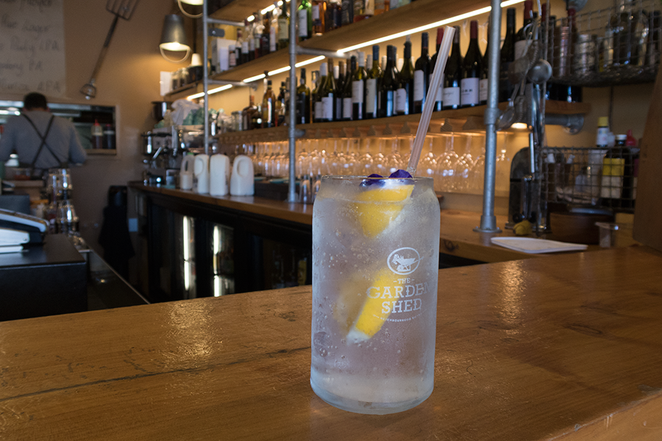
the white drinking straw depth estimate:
466 mm
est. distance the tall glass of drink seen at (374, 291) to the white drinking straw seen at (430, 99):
127 mm
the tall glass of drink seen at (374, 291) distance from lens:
439 mm
